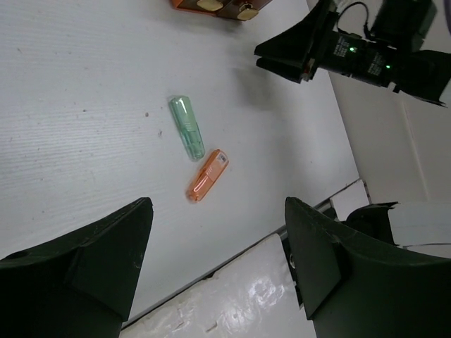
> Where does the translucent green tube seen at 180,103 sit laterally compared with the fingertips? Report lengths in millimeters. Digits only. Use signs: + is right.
-54
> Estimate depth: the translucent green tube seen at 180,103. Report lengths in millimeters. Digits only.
357
